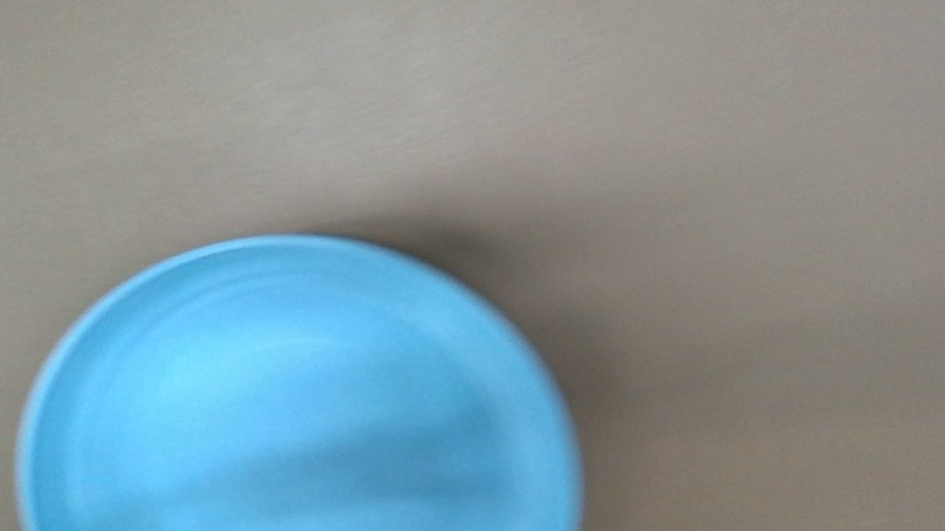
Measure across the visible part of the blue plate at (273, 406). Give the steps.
Actual size ≈ 19.2 cm
Opposite edges: (18, 482), (566, 415)
Apparent size = √((566 - 18)² + (482 - 415)²) = 552 px
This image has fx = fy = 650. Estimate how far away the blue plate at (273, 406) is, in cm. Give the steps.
Depth = focal length · actual size / apparent size = 650 · 19.2 / 552 = 22.6 cm
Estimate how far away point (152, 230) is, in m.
0.23
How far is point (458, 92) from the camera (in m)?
0.21
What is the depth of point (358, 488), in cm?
25.0
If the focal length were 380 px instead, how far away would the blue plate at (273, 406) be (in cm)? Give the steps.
Depth = focal length · actual size / apparent size = 380 · 19.2 / 552 = 13.2 cm
